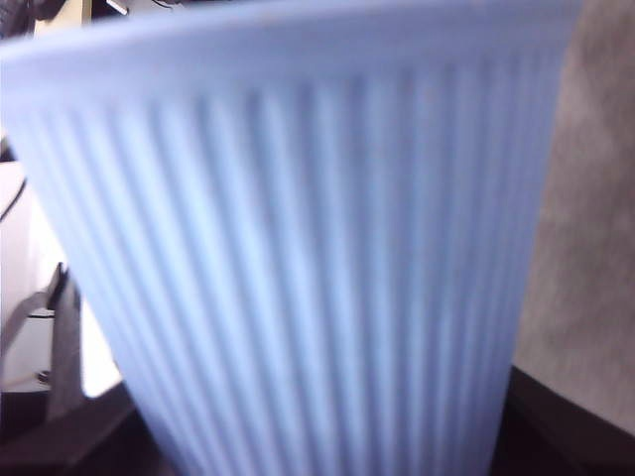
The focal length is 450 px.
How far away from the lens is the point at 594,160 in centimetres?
21.5

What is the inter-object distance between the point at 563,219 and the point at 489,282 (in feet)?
0.571

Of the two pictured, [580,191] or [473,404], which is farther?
[580,191]

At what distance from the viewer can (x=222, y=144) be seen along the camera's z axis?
0.051 metres

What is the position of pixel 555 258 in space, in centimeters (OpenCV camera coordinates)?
(10.8, 1.0, 21.2)

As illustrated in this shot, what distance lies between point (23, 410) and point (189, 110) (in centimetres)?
51.6

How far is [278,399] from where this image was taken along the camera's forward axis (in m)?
0.065

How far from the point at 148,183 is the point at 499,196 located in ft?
0.148

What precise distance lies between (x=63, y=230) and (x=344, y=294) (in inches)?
1.59

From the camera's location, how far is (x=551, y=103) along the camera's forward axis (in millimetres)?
61

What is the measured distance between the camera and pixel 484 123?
0.181 ft

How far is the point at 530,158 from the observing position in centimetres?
6.2

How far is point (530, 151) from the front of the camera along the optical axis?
0.061m

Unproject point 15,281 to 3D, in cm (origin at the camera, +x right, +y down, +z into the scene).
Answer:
(-36.5, 5.2, 53.0)

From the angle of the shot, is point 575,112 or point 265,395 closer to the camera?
point 265,395

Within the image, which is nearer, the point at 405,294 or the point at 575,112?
the point at 405,294

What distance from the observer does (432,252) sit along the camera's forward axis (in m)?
0.060

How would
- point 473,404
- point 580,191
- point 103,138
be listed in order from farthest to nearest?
1. point 580,191
2. point 473,404
3. point 103,138

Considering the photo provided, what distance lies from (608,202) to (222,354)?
0.674 feet

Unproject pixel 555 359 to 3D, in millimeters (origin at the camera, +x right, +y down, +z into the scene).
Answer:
(102, 55, 200)

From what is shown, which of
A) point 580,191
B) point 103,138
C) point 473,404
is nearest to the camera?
point 103,138

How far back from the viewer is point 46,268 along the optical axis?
0.500 m
